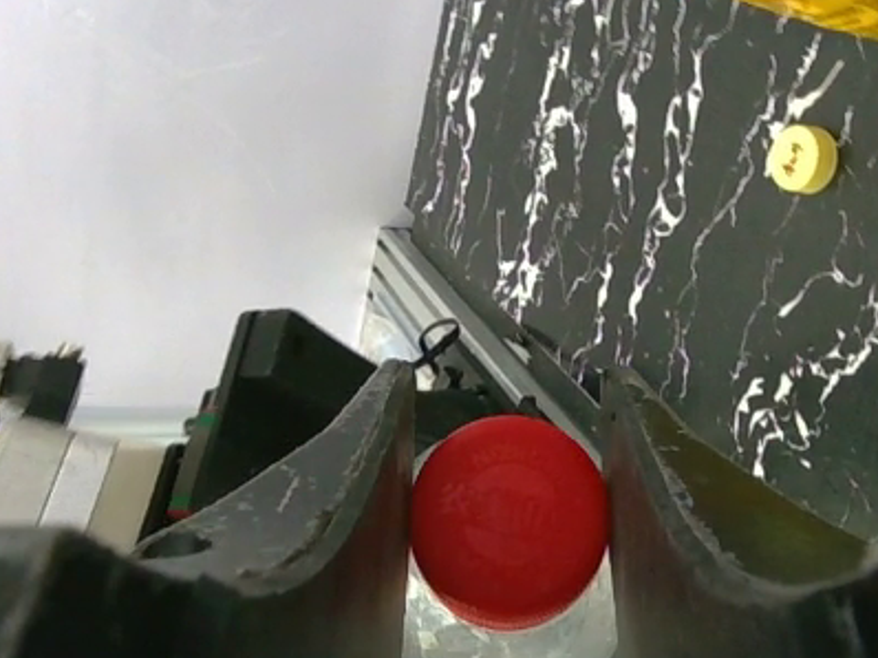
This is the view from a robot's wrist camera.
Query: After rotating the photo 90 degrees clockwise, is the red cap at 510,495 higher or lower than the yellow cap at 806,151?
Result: higher
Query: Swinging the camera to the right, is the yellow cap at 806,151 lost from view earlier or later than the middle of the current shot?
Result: later
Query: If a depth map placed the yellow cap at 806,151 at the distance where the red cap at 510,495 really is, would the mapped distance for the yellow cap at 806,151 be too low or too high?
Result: too low
